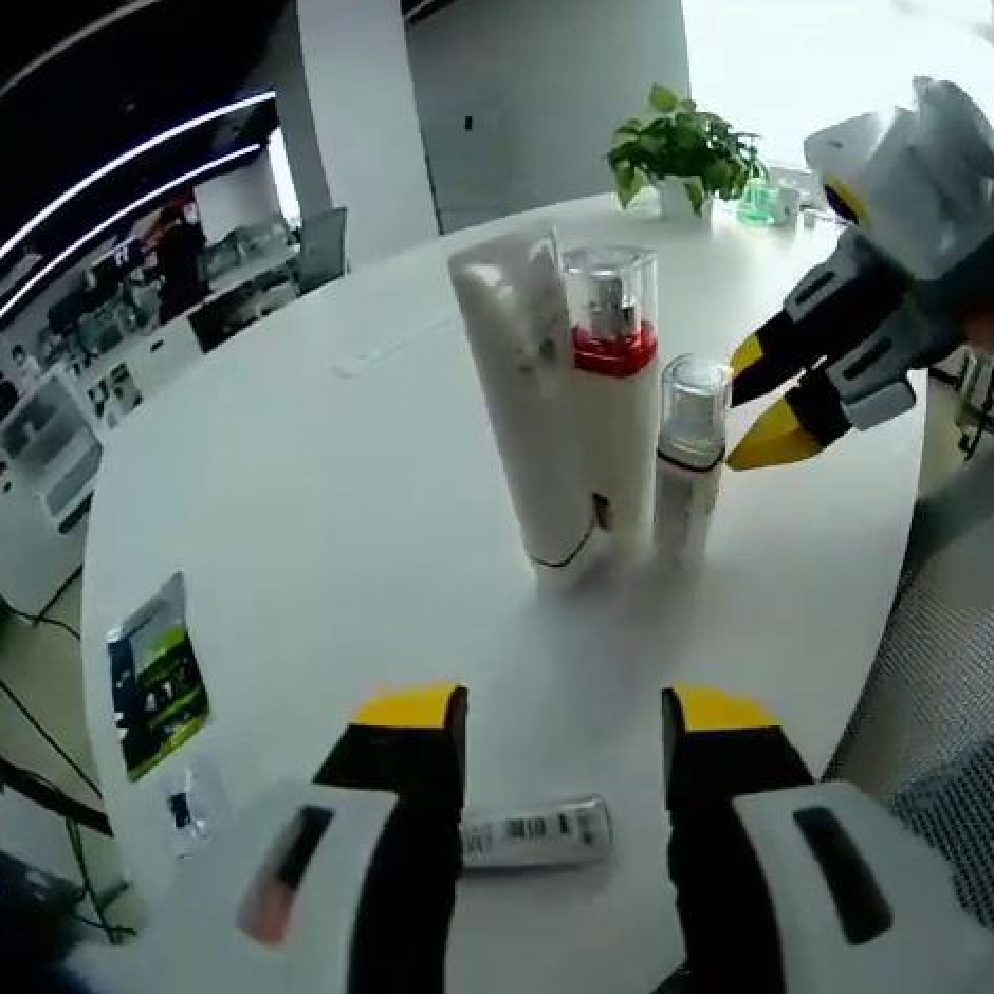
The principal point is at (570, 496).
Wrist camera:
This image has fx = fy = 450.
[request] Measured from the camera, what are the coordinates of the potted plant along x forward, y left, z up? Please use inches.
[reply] (30.7, -11.1, 30.6)
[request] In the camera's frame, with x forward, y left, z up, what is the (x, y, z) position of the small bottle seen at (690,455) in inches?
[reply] (7.6, -2.2, 0.6)
